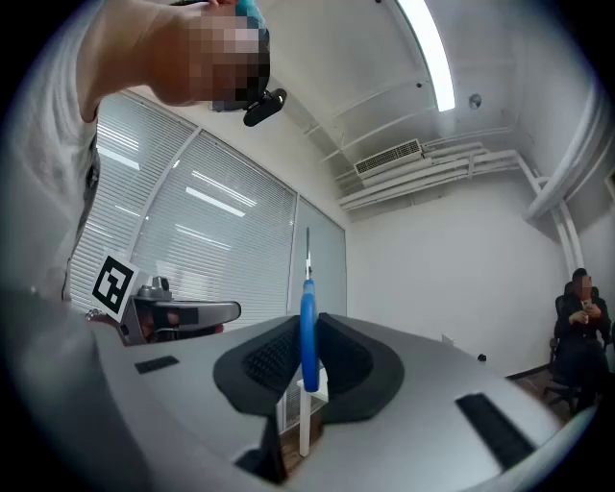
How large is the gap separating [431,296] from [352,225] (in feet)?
5.40

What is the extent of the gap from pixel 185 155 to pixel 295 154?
1253 millimetres

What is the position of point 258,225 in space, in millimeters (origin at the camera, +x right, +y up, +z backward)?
(-405, 150, -1109)

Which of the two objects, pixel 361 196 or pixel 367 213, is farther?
pixel 367 213

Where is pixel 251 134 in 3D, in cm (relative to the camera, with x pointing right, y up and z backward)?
(-57.0, 108.5, -117.5)

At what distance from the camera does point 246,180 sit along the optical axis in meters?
1.08

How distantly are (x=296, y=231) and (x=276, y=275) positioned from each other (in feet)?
1.59

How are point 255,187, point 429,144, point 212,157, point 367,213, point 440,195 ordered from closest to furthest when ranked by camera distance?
point 212,157
point 255,187
point 429,144
point 440,195
point 367,213

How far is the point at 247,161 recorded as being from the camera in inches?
43.75

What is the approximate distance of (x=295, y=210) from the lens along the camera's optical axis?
4.744ft

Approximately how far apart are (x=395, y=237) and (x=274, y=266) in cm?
178.2

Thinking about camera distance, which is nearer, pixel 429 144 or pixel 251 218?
pixel 251 218

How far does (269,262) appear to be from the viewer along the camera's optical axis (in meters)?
1.13

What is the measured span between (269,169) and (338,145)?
124.2 centimetres

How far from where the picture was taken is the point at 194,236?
0.75 metres

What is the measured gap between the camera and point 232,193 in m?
0.98

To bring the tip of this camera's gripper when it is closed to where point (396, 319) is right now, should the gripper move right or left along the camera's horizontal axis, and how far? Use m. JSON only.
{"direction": "right", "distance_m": 1.136}

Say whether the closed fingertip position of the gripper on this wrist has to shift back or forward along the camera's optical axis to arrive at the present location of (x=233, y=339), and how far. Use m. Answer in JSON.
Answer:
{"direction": "back", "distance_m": 0.043}

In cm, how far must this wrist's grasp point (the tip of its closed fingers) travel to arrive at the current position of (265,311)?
106.4

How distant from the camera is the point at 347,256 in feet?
7.09

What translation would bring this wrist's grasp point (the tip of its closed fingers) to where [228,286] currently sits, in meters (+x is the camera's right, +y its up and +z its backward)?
(-0.520, -0.224, -0.750)

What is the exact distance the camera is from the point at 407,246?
1815 millimetres

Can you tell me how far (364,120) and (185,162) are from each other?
6.983 feet

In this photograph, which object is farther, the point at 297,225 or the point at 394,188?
the point at 394,188

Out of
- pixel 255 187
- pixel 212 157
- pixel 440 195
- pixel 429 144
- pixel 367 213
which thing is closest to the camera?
pixel 212 157

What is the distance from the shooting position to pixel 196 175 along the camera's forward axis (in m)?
0.78

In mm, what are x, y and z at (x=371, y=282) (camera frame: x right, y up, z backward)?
(908, -553, -1998)
